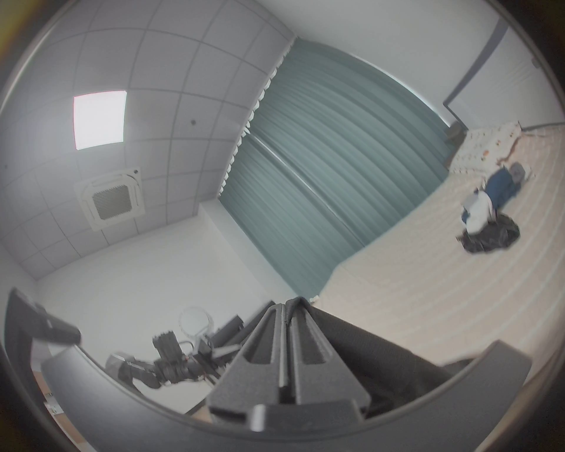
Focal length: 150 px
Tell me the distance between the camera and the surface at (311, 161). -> 6.2 ft.
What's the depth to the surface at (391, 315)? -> 1.6 ft.
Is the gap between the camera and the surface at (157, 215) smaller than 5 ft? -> No.
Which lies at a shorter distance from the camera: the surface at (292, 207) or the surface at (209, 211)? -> The surface at (292, 207).
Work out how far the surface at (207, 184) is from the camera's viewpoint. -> 9.1 ft.
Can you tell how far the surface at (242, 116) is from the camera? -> 6.8 ft.
